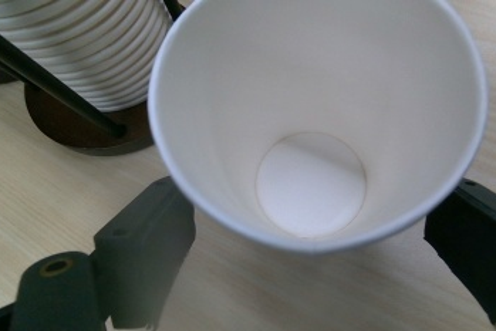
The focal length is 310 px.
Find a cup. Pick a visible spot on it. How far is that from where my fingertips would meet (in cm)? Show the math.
Where the fingertips would meet: pixel (306, 188), depth ≈ 11.2 cm
Cup: pixel (341, 135), depth ≈ 15.0 cm
Ahead = object depth − fingertip depth = 15.0 − 11.2 = 3.8 cm
Right of the fingertips ≈ 2.0 cm
Down from the fingertips ≈ -2.3 cm
Distance = √(ahead² + right² + down²) = √(3.8² + 2.0² + (-2.3)²) = 4.9 cm
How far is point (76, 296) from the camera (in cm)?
5.4
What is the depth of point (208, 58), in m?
0.090
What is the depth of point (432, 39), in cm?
7.9
